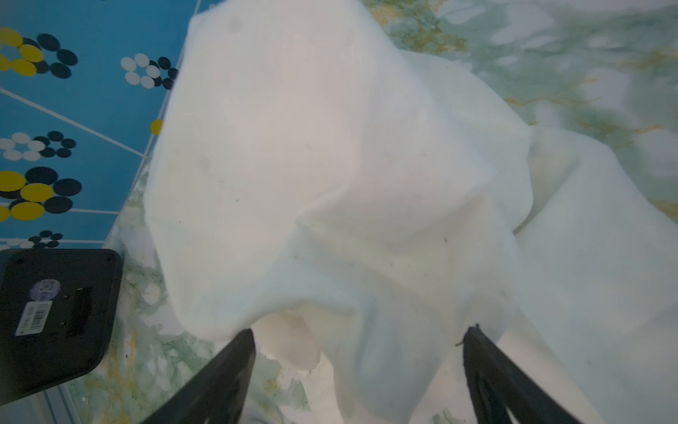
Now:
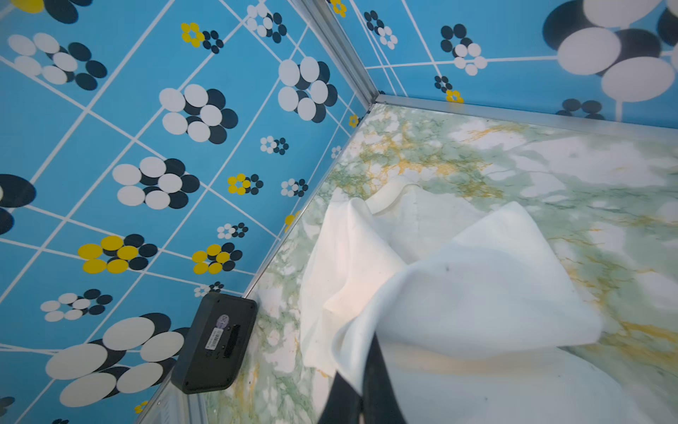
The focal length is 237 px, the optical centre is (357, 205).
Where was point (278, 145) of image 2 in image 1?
out of view
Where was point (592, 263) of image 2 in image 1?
[582, 128]
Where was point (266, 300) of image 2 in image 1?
[134, 246]
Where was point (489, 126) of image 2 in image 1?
out of view
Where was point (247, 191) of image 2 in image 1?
[41, 69]
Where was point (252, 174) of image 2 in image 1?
[38, 33]
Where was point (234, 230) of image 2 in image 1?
[43, 145]
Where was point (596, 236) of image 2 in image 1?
[590, 90]
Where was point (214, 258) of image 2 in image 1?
[16, 194]
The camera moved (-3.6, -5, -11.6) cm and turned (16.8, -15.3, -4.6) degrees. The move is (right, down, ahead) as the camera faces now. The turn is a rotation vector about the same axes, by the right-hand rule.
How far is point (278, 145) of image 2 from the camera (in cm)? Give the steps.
Match in image 1: out of view, so can't triangulate
Depth: about 54.4 cm
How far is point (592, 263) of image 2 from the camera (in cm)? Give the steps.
Match in image 1: (582, 128)
Lens distortion: small
With the camera's turn undone = (582, 128) rotated by (-16.8, 15.3, 4.6) degrees = (734, 212)
Parallax in x = 734 - 592 = 142 px
Pixels from centre = 734 - 357 = 377 px
Depth = (focal length * move right - pixels from centre * move ahead) / parallax = (237 * (-3.6) - 377 * (-11.6)) / 142 = (-853.2 - (-4373.2)) / 142 = 3520 / 142 = 24.8 cm
